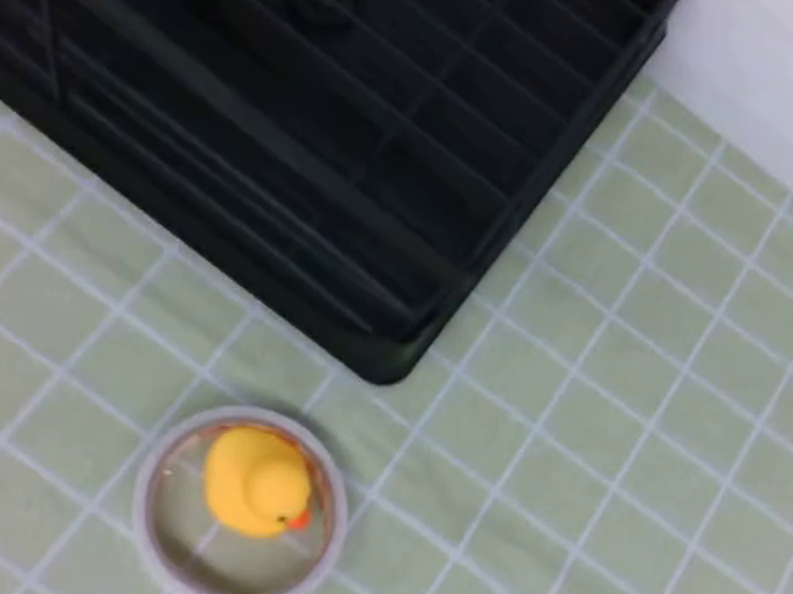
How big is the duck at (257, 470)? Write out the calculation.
Actual size ≈ 4.7 cm
Edge pixels: (257, 428), (257, 537)
Size in pixels = 537 − 428 = 109 px
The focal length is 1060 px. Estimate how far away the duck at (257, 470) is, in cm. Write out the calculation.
Depth = focal length × actual size ÷ size in pixels = 1060 × 4.7 ÷ 109 = 45.7 cm
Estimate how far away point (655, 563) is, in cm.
51.4
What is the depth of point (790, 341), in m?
0.573
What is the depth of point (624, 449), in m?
0.528
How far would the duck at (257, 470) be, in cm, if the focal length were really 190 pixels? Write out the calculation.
Depth = focal length × actual size ÷ size in pixels = 190 × 4.7 ÷ 109 = 8.2 cm
